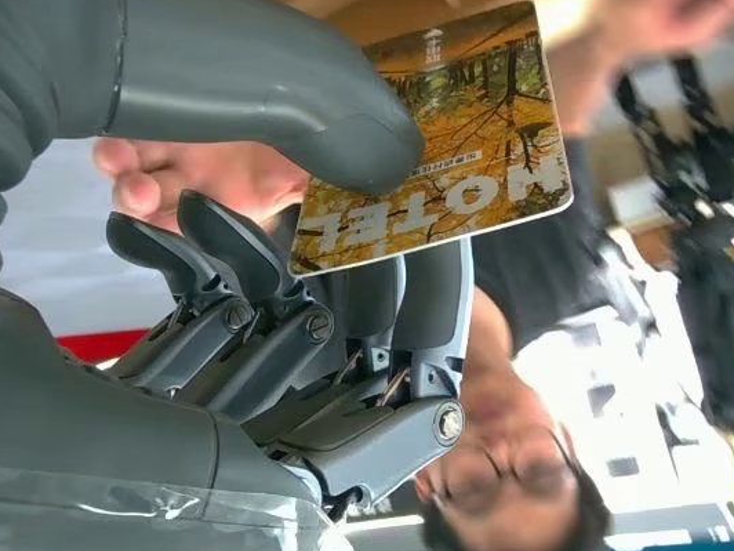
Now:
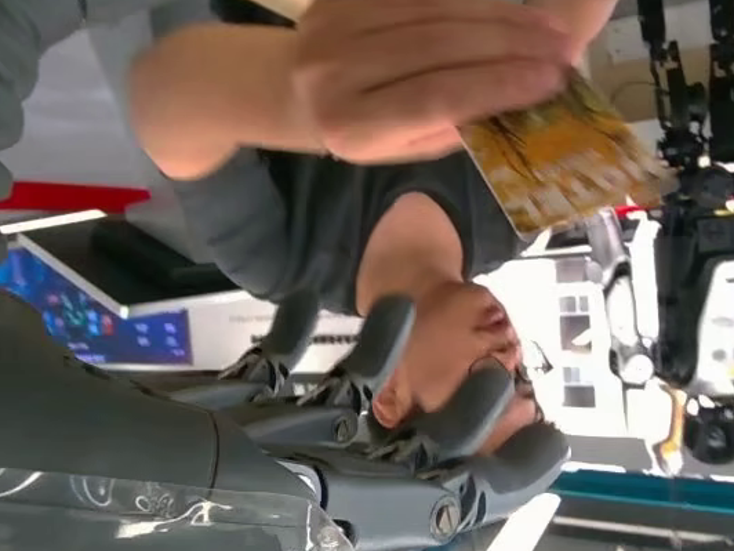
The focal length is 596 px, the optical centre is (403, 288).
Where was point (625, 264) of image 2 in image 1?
[651, 318]
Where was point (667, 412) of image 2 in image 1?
[728, 462]
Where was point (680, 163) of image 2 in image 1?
[682, 213]
